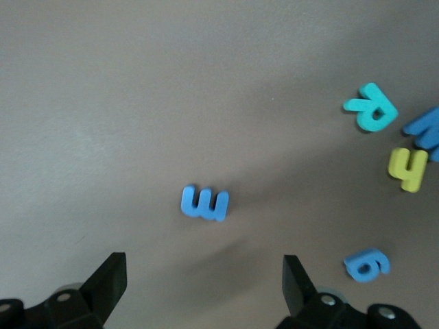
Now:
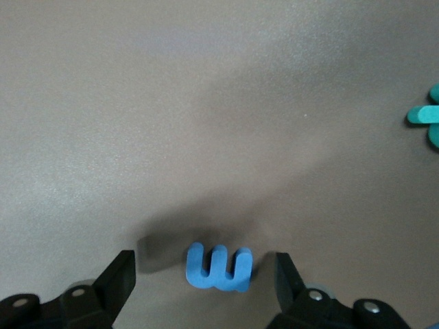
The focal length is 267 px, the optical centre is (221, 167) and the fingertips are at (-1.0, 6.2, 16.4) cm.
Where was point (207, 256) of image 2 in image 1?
[197, 194]
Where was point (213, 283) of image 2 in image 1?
[200, 213]
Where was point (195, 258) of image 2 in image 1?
[188, 194]
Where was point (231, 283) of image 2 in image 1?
[212, 214]
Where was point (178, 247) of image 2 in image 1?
[176, 187]
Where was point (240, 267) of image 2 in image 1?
[219, 203]
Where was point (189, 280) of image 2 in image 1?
[183, 209]
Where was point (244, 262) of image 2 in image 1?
[222, 200]
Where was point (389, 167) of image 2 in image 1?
[328, 140]
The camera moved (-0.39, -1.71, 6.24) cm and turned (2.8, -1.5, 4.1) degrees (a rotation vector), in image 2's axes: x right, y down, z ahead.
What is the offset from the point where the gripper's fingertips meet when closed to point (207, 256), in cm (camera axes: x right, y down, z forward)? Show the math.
Same point in image 1: (197, 194)
Lens distortion: small
Corrected for the turn = (197, 194) rotated by (-2.8, 1.5, -4.1) degrees = (206, 209)
Parallax in y = 209 - 256 = -47 px
Pixels from centre = 209 - 167 = 42 px
Depth = (focal length · move down - pixels from centre · move ahead) / parallax = (267 · (-1.71) - 42 · 6.24) / (-47) = (-456.57 - 262.08) / (-47) = -718.65 / (-47) = 15.3 cm
Right of the camera = (x - centre x) · depth / focal length = (207 - 221) · 15.3 / 267 = -0.8 cm
Down from the camera = (y - centre y) · depth / focal length = (256 - 167) · 15.3 / 267 = 5.1 cm
Offset = (right, down, depth) - fingertips = (-0.8, 5.1, 15.3) - (-1.0, 6.2, 16.4) = (0.2, -1.1, -1.1) cm
Would the fingertips close on that exact spot? maybe
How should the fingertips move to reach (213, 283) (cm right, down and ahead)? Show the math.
Same point in image 1: (200, 213)
Lens distortion: small
Corrected for the turn = (200, 213) rotated by (-2.8, 1.5, -4.1) degrees = (211, 228)
Parallax in y = 228 - 283 = -55 px
Pixels from centre = 228 - 167 = 61 px
Depth = (focal length · move down - pixels from centre · move ahead) / parallax = (267 · (-1.71) - 61 · 6.24) / (-55) = (-456.57 - 380.64) / (-55) = -837.21 / (-55) = 15.2 cm
Right of the camera = (x - centre x) · depth / focal length = (213 - 221) · 15.2 / 267 = -0.5 cm
Down from the camera = (y - centre y) · depth / focal length = (283 - 167) · 15.2 / 267 = 6.6 cm
Offset = (right, down, depth) - fingertips = (-0.5, 6.6, 15.2) - (-1.0, 6.2, 16.4) = (0.5, 0.4, -1.2) cm
Would the fingertips close on that exact spot? yes
